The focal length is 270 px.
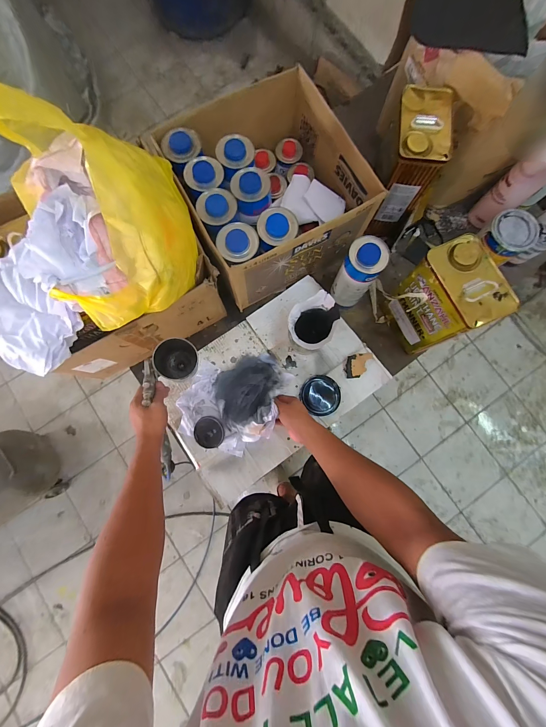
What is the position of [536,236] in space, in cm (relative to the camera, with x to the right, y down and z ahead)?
(61.5, -29.6, 63.2)

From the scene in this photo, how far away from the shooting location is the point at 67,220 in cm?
39.6

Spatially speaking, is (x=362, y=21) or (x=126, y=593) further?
(x=362, y=21)

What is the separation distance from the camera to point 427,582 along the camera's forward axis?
27.9 cm

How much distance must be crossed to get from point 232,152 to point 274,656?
0.792 m

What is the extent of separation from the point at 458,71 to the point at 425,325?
49.3 centimetres

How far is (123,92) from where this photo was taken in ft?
5.215

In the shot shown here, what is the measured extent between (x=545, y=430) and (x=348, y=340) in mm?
1426

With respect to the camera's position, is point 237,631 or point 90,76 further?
point 90,76

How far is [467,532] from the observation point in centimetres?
128.3

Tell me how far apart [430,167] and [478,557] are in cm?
65.5

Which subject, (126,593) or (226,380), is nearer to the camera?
(126,593)

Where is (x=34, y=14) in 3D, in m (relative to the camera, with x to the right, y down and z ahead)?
(-0.957, -1.401, 1.085)

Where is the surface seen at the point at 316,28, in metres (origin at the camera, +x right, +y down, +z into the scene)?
(0.241, -1.874, 1.512)

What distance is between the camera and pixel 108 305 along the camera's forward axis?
1.310ft

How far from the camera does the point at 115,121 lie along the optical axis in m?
1.626

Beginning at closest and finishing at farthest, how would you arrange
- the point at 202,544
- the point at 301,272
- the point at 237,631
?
the point at 237,631 → the point at 301,272 → the point at 202,544

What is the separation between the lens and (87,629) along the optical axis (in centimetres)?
28.1

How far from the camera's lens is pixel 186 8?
151.7 cm

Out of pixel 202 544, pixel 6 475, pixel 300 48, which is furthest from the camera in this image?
pixel 300 48

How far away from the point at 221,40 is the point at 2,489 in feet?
8.581

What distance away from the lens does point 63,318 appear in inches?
17.73

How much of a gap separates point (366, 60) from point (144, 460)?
87.43 inches
